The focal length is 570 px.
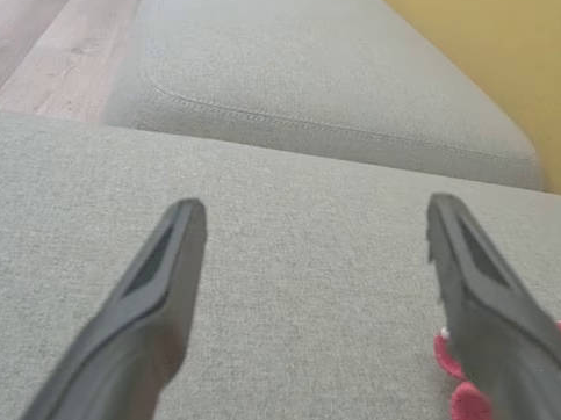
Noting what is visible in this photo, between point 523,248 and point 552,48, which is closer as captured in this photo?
point 523,248

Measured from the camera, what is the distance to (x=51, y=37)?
152.5 cm

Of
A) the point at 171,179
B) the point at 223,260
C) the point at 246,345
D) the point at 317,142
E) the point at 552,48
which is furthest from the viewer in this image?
the point at 552,48

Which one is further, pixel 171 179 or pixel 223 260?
pixel 171 179

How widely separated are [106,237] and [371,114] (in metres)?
0.43

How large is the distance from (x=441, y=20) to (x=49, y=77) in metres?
0.90

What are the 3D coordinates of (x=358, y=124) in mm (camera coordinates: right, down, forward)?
(92, -101, 665)

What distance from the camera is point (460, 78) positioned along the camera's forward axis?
905mm

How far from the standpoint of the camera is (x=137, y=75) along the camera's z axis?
2.178 ft

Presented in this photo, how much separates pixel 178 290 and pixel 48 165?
1.057 ft

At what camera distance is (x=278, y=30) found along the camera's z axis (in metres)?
0.80

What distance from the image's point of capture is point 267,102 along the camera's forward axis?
642 mm

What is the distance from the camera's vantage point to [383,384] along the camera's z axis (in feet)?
0.90

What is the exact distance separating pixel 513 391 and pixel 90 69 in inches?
58.43

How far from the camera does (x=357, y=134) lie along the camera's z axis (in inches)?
26.03

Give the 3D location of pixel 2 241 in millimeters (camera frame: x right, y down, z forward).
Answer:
(-143, 16, 302)

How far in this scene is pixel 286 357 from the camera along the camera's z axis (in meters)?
0.28

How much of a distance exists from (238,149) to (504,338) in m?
0.42

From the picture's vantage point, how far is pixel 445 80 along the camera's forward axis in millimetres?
841

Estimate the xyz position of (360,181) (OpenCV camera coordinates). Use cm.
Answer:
(6.6, -2.4, 46.2)

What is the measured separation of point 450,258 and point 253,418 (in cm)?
17.9

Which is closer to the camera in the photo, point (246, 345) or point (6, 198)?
point (246, 345)

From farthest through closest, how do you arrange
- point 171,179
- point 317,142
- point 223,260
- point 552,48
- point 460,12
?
point 460,12, point 552,48, point 317,142, point 171,179, point 223,260
